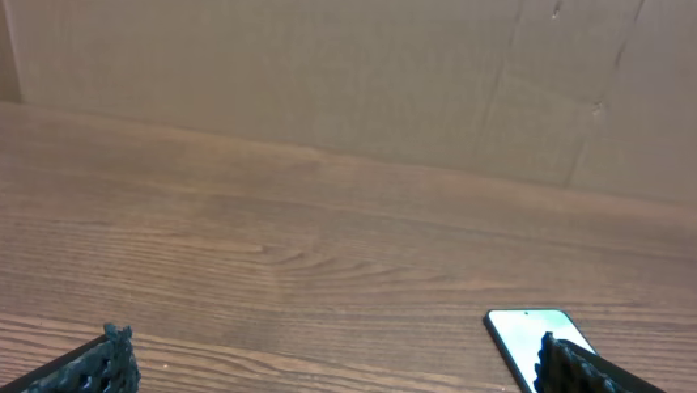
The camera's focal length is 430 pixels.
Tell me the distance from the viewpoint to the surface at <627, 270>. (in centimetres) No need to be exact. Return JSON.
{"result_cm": 46}
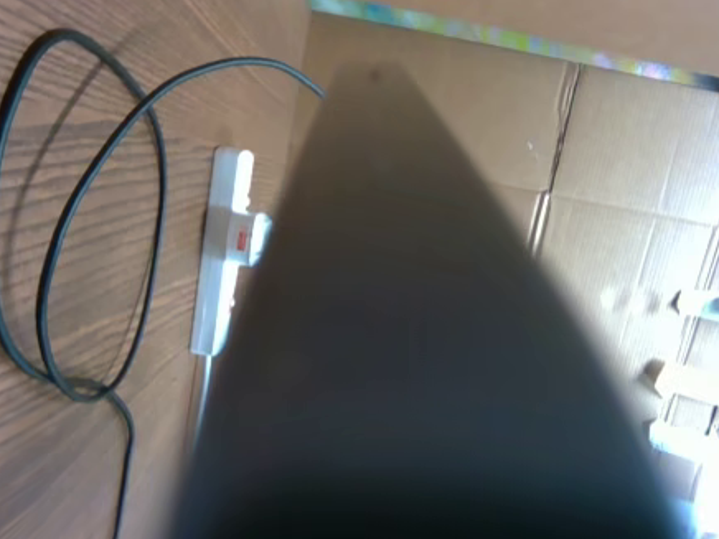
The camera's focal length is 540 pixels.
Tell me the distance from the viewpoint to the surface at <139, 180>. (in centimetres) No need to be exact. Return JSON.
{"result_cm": 35}
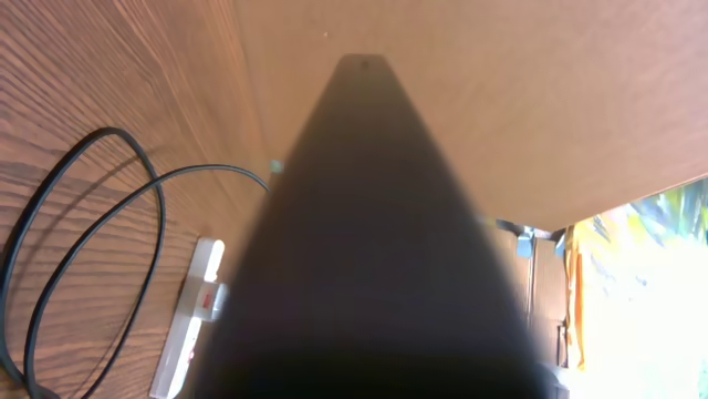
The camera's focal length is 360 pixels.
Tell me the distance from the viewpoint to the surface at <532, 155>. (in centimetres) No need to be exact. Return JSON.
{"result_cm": 63}
